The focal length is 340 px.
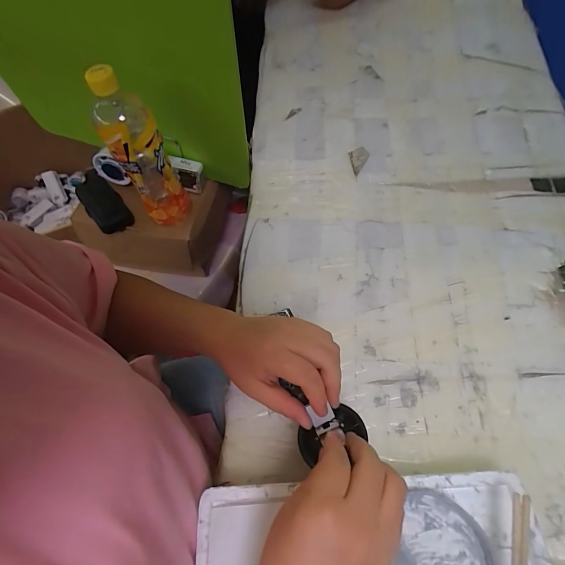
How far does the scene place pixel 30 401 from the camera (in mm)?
191

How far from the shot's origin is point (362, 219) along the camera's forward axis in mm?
443

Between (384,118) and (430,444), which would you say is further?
(384,118)

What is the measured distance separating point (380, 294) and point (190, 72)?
11.89 inches

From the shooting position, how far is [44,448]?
18.5cm

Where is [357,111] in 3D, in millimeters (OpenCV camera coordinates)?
(114, -259, 522)

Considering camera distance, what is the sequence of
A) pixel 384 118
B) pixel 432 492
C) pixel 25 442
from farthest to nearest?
1. pixel 384 118
2. pixel 432 492
3. pixel 25 442

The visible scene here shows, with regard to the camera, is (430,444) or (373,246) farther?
(373,246)

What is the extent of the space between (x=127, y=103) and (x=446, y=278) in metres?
0.42

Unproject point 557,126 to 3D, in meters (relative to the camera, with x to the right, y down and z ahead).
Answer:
(0.388, -0.220, 0.485)

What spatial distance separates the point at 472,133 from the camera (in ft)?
1.61

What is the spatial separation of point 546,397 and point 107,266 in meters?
0.48

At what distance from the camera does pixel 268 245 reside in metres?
0.43

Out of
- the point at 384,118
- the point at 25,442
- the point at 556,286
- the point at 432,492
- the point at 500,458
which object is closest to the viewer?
the point at 25,442

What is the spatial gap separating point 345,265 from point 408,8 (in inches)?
19.76

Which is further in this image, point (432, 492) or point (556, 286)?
point (556, 286)

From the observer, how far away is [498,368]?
0.36 metres

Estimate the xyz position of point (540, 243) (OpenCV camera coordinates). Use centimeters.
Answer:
(31.0, -4.7, 41.3)

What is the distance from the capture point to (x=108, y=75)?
33.7 cm

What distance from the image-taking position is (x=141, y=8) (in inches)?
10.55

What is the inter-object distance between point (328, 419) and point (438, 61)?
0.58 m

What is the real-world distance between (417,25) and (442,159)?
11.07 inches

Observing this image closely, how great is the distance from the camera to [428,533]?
280mm
